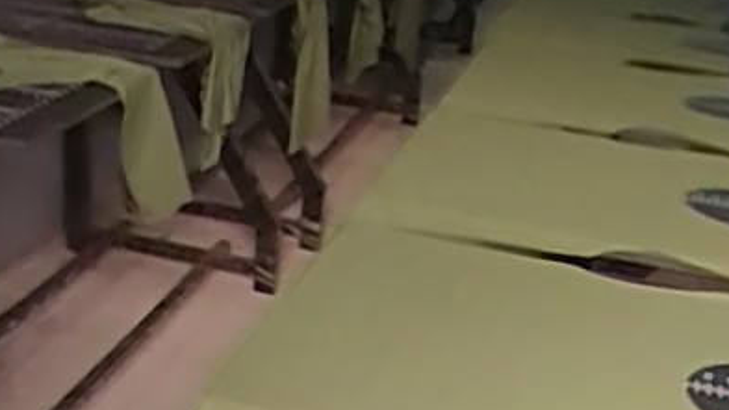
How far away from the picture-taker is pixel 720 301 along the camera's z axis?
109.4 cm

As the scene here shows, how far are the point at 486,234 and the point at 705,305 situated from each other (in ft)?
0.781

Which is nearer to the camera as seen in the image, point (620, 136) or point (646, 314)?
point (646, 314)

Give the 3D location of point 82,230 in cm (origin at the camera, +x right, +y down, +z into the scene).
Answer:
(-73.1, 6.8, 270.6)

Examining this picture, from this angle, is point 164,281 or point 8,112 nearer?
point 8,112

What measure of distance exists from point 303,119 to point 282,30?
277 mm

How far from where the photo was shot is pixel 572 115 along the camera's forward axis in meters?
1.545

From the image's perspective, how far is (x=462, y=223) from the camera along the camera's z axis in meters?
1.204

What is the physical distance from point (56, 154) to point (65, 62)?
4.128 ft

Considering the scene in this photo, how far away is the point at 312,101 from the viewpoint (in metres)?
2.449

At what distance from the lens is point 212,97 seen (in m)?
1.831

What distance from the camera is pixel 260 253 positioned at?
2.558 metres

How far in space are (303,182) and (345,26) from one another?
1.373 ft

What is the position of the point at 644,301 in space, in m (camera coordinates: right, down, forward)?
(0.288, 0.099, 1.102)

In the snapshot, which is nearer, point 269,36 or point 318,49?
point 318,49

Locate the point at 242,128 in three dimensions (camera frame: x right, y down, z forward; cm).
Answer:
(-33.9, -21.1, 290.1)

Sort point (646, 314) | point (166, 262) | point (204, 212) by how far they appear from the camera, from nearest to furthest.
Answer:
point (646, 314) < point (166, 262) < point (204, 212)

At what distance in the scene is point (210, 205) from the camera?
2.798 metres

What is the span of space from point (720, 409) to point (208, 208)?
82.77 inches

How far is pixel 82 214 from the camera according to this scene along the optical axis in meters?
2.707

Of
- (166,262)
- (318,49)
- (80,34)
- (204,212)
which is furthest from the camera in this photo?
(204,212)

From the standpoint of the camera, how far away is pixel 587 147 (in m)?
1.571

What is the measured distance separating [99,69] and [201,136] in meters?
0.399
